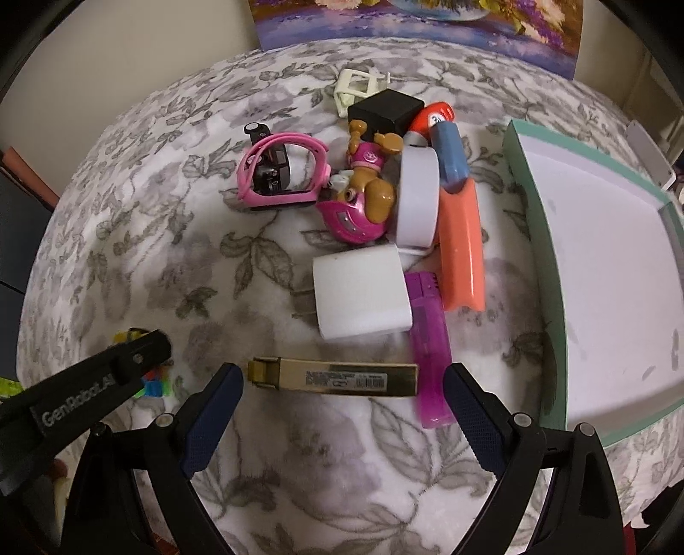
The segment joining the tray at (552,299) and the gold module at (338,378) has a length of 11.8 centimetres.
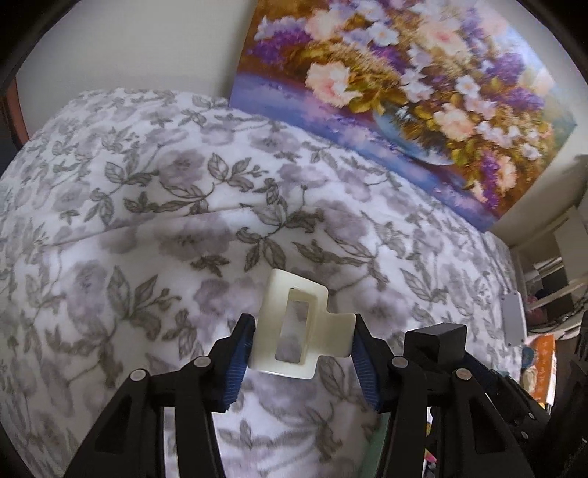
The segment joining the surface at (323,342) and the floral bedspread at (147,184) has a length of 25.0 centimetres.
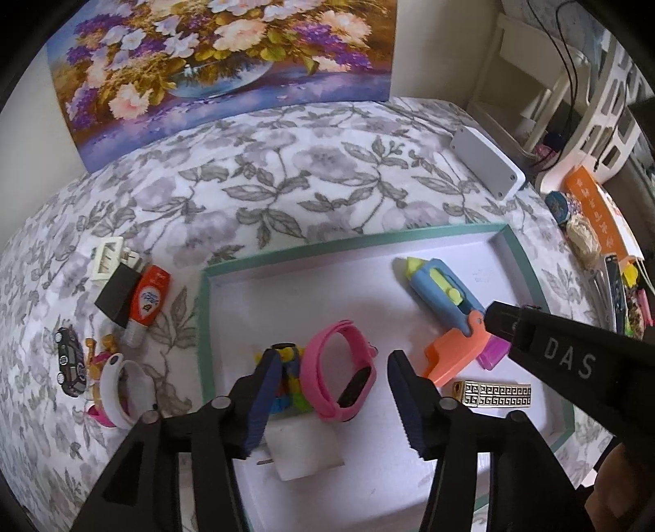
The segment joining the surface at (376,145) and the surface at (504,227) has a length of 18.2 centimetres.
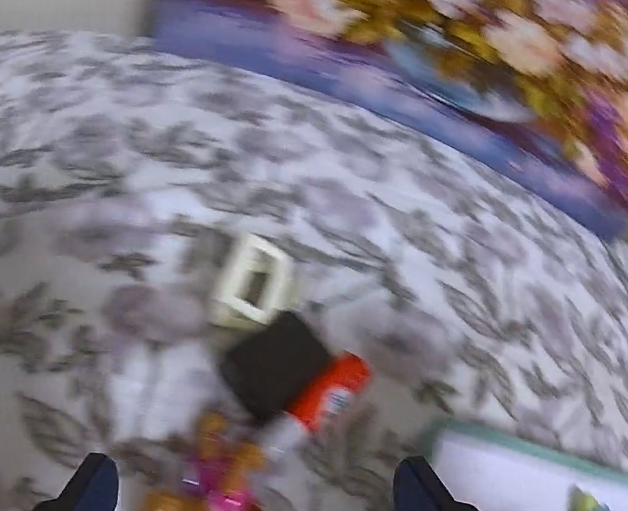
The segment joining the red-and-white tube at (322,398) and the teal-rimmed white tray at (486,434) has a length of 10.6 centimetres.
